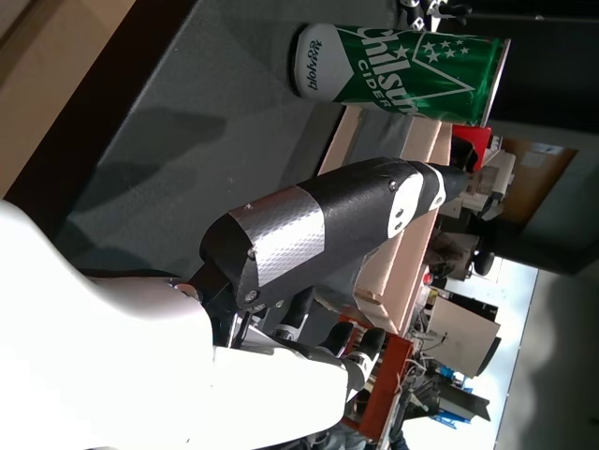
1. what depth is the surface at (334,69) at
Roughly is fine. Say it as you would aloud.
Twenty-four centimetres.
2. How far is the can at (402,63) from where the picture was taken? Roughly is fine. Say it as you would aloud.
Twenty-two centimetres.
